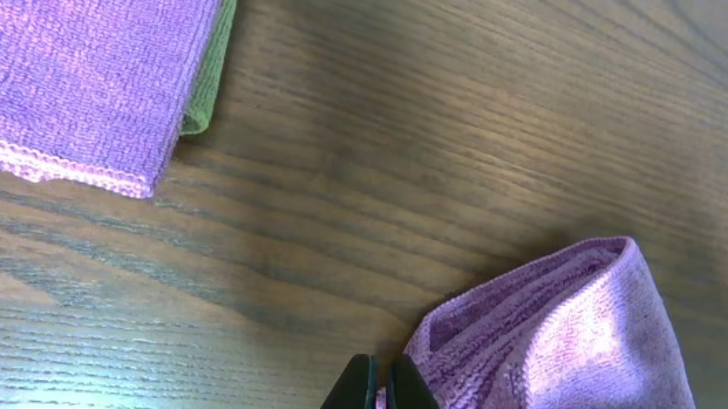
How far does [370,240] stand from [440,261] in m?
0.037

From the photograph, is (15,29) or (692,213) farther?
(692,213)

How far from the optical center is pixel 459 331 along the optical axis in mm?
199

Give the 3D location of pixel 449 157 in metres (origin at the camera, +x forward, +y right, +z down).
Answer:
(0.224, 0.043, -0.024)

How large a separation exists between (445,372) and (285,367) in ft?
0.225

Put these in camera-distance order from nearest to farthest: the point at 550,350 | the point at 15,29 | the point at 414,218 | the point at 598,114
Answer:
the point at 15,29 → the point at 550,350 → the point at 414,218 → the point at 598,114

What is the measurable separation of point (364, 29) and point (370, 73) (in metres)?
0.022

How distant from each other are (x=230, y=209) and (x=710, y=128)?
30.9 centimetres

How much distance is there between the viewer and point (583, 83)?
257 mm

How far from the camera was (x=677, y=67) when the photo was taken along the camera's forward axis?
0.933 feet

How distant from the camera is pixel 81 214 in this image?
0.171 meters

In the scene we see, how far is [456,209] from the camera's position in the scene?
0.727 ft

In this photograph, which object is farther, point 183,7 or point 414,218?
point 414,218

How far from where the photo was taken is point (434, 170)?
22.0 centimetres

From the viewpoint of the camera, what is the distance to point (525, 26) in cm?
24.8

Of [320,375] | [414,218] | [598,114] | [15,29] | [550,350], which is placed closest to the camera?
[15,29]

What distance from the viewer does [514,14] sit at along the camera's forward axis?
246 mm

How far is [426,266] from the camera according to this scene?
21.3cm

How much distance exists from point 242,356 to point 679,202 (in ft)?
0.892

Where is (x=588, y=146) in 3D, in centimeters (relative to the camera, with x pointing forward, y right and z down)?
(25.3, 13.0, -3.4)

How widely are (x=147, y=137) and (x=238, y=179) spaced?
0.178 ft

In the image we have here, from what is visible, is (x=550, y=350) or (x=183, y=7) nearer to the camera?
(x=183, y=7)

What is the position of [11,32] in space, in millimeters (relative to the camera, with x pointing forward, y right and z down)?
(132, -101, -49)
